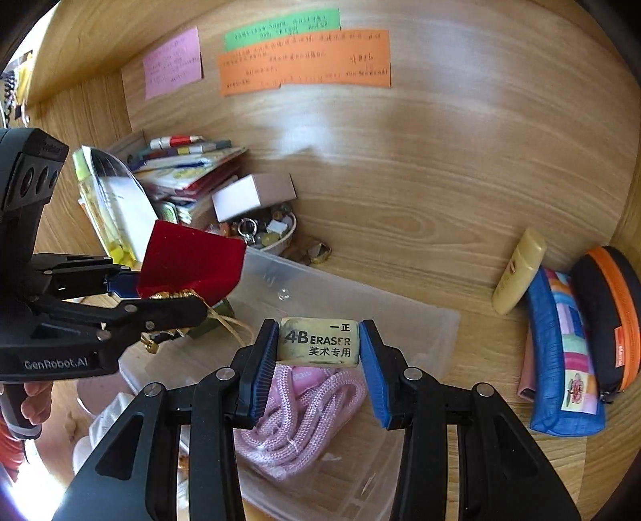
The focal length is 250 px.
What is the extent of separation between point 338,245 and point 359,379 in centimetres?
19.1

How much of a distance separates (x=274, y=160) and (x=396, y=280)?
0.701ft

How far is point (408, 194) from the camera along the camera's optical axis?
9.77 inches

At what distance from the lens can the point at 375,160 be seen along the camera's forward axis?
0.789 feet

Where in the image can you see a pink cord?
[305,405]

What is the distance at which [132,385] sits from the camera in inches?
4.73

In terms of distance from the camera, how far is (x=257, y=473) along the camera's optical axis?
12.1 centimetres

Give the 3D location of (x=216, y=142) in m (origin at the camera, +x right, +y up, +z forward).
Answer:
(-0.129, 0.159, 0.271)

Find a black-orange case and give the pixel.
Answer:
(613, 317)

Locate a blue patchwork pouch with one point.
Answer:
(565, 353)

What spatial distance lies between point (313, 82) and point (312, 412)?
299 millimetres

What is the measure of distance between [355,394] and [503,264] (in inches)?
9.25

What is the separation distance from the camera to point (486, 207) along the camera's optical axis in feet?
0.705

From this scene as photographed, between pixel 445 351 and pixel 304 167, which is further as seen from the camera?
pixel 304 167

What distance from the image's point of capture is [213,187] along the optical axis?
0.267m

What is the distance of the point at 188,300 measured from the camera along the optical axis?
126 mm

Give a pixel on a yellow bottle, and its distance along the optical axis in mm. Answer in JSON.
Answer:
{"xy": [519, 273], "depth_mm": 192}

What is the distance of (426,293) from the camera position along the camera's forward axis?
10.69 inches

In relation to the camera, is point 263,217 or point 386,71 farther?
point 263,217

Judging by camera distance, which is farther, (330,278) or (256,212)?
(256,212)

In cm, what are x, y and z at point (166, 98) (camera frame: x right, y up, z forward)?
(-23.7, 26.4, 27.0)
